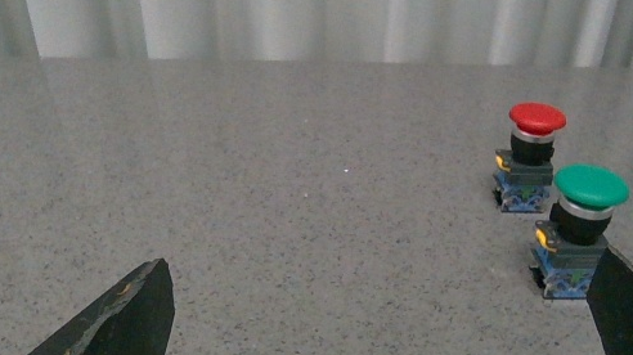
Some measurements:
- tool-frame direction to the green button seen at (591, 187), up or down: down
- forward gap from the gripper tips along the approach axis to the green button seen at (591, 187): 0.157 m
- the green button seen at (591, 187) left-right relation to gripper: right
